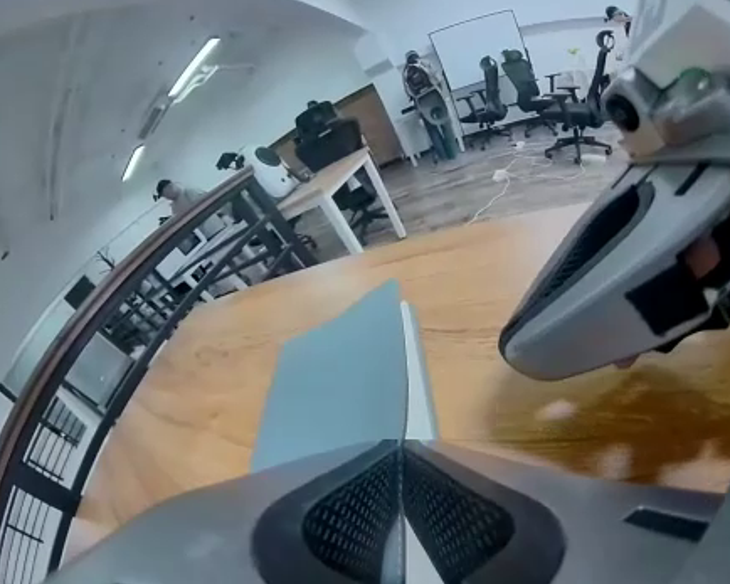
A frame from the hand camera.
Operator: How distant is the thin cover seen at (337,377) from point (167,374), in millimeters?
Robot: It's about 447 mm.
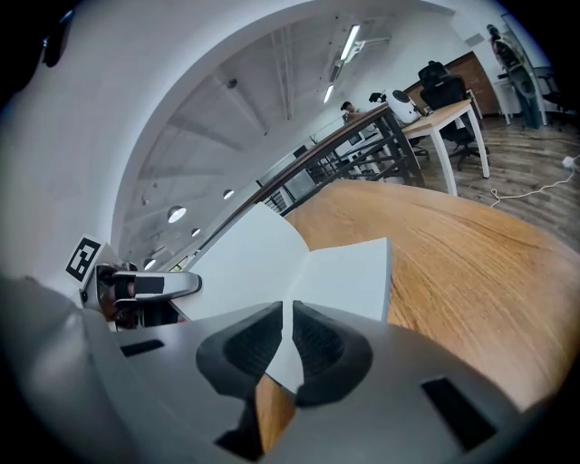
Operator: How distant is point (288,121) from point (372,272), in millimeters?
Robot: It's about 6493 mm.
